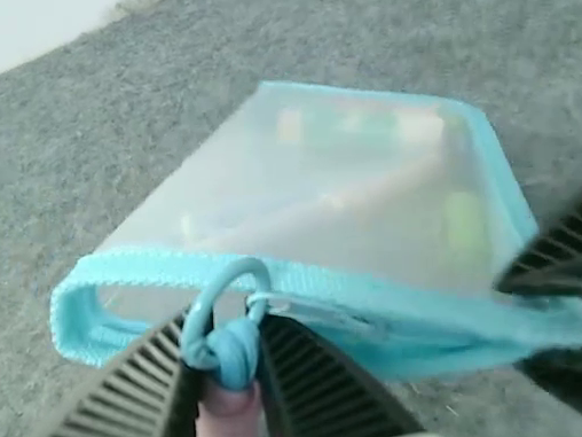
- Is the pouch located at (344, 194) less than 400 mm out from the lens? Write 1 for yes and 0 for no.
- 1
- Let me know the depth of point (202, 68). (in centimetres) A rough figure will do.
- 32 cm.
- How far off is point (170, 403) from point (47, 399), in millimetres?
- 172 mm.
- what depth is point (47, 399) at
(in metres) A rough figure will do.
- 0.23 m.
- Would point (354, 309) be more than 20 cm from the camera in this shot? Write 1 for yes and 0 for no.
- 0
